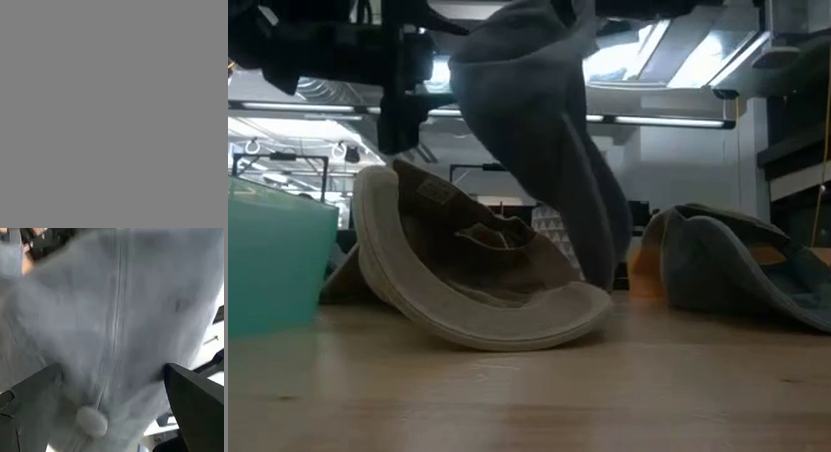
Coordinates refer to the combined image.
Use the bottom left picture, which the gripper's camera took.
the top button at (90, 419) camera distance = 10.7cm
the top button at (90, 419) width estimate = 1.7cm
